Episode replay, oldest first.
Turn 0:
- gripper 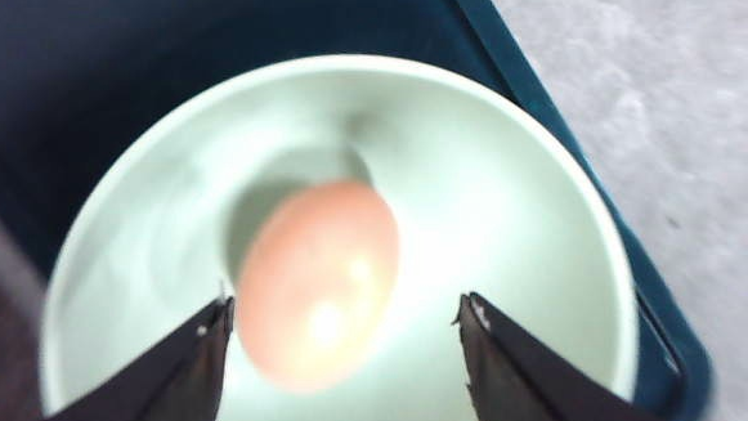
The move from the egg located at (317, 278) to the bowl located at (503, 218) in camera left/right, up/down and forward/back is 5.3 cm right, 1.6 cm up and 0.8 cm forward.
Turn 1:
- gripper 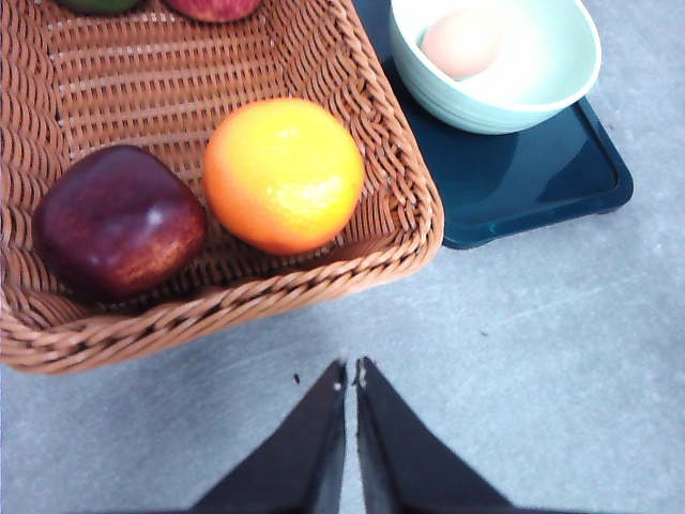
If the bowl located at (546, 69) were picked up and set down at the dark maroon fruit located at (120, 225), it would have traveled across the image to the left.
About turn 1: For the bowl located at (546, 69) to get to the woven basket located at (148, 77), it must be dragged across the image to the left.
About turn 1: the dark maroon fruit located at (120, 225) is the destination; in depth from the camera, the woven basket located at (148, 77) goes closer
